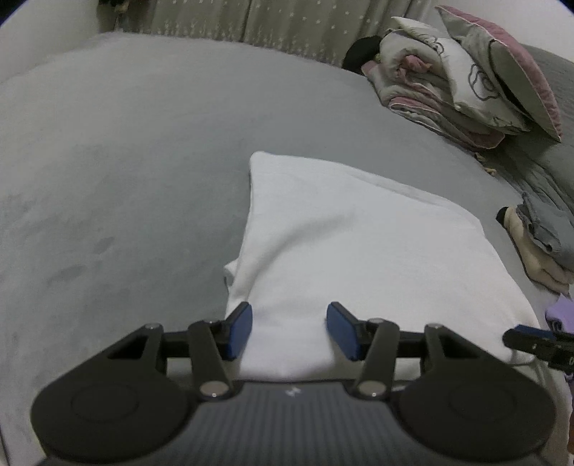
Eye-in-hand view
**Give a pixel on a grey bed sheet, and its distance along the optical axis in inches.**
(125, 161), 9.2 in

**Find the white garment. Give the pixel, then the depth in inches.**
(352, 251), 8.6 in

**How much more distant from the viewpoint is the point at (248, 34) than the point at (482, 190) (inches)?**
Approximately 44.5 in.

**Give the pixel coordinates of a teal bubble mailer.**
Can't see any teal bubble mailer.

